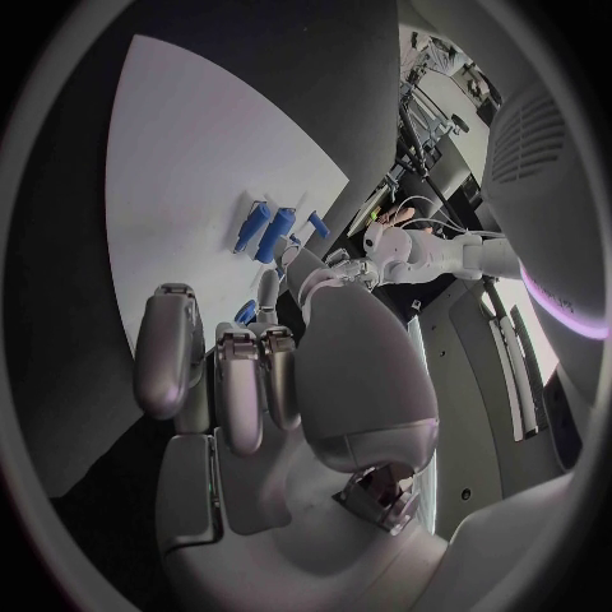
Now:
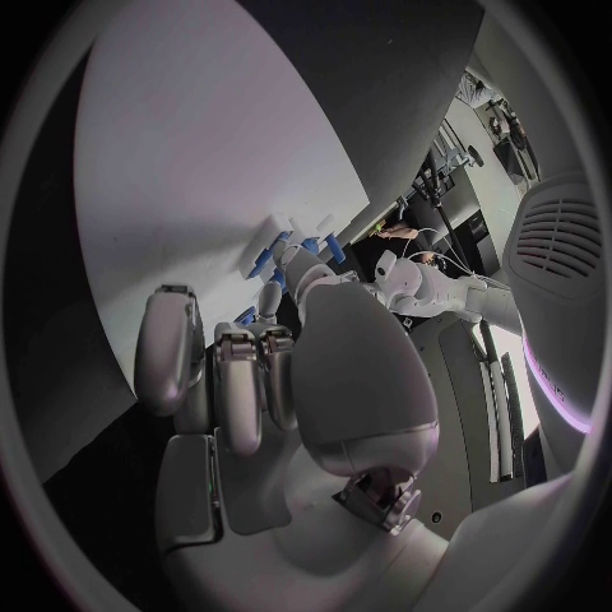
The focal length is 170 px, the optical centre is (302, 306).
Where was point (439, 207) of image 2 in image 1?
[426, 177]
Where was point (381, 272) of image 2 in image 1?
[369, 243]
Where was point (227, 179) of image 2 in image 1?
[202, 158]
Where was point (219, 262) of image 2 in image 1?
[207, 236]
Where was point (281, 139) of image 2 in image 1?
[236, 123]
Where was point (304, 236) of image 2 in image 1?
[277, 206]
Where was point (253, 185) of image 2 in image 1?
[223, 162]
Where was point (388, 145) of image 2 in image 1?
[345, 116]
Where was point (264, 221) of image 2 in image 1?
[240, 196]
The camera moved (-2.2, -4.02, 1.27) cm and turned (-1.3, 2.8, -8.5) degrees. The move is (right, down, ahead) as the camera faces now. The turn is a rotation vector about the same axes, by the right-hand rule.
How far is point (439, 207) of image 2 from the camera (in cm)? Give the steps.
In image 1: (426, 177)
Lens distortion: too large to triangulate
Estimated depth ≈ 61.6 cm
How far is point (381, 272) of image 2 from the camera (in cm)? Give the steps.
In image 1: (369, 243)
Lens distortion: too large to triangulate
Estimated depth ≈ 36.7 cm
